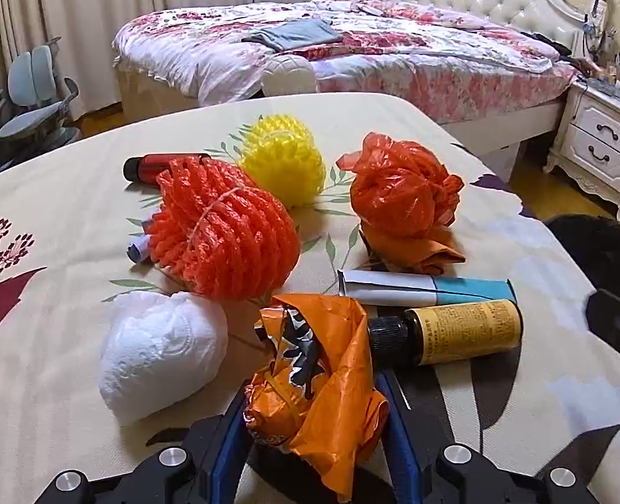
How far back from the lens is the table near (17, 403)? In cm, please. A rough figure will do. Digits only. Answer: 12
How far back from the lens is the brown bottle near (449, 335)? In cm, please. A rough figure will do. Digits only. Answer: 13
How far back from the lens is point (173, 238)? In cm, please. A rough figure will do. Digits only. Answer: 15
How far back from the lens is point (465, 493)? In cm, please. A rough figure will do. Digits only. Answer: 6
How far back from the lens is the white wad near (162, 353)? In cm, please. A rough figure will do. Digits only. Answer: 11
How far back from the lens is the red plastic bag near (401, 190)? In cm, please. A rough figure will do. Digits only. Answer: 16
